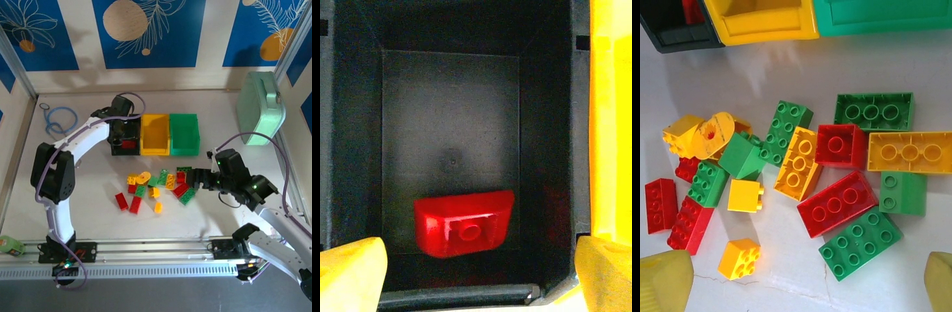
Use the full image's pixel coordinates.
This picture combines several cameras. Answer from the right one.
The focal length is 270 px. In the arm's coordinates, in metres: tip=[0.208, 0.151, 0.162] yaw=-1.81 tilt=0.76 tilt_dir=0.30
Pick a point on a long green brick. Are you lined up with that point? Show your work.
Long green brick: at (860, 242)
Spot straight below the gripper: (883, 236)
Offset right in the picture: about -0.018 m
Offset up in the picture: about -0.005 m
Picture right, in the arm's axes = (cos(yaw), sin(yaw)) = (cos(-1.81), sin(-1.81)) = (-0.237, -0.972)
Picture up, in the arm's axes = (-sin(yaw), cos(yaw)) = (0.972, -0.237)
Move = offset right * picture right + offset up * picture up = -0.018 * (-0.237, -0.972) + (-0.005) * (0.972, -0.237) = (-0.001, 0.019) m
Goal = tip + move = (0.208, 0.151) + (-0.001, 0.019) = (0.207, 0.170) m
Distance to move = sqrt((-0.001)^2 + 0.019^2) = 0.019 m
Lined up (within 0.02 m)? 0.019 < 0.02, so yes
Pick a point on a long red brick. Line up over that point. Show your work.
Long red brick: at (836, 202)
Spot straight below the gripper: (883, 236)
Offset right in the picture: about -0.038 m
Offset up in the picture: about 0.027 m
Picture right, in the arm's axes = (cos(yaw), sin(yaw)) = (cos(-1.81), sin(-1.81)) = (-0.237, -0.972)
Picture up, in the arm's axes = (-sin(yaw), cos(yaw)) = (0.972, -0.237)
Move = offset right * picture right + offset up * picture up = -0.038 * (-0.237, -0.972) + 0.027 * (0.972, -0.237) = (0.035, 0.031) m
Goal = tip + move = (0.208, 0.151) + (0.035, 0.031) = (0.243, 0.182) m
Distance to move = sqrt(0.035^2 + 0.031^2) = 0.047 m
Already lined up (within 0.02 m)? 0.047 >= 0.02, so no
